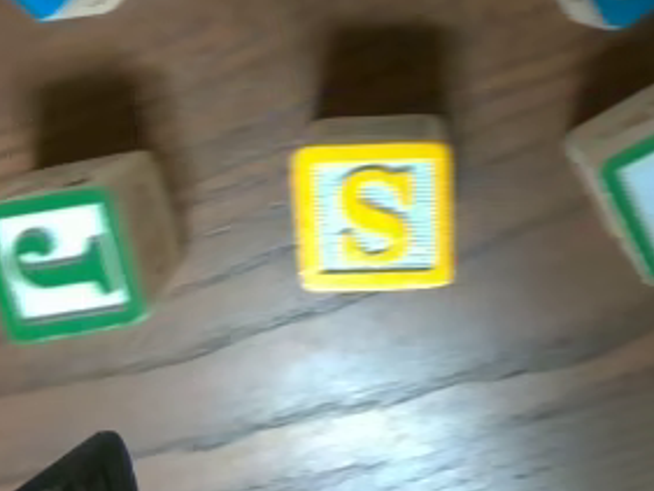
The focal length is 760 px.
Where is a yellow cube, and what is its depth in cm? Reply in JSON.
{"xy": [373, 161], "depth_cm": 14.5}
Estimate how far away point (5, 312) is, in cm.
15.3
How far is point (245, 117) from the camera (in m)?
0.173
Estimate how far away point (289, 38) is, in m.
0.168
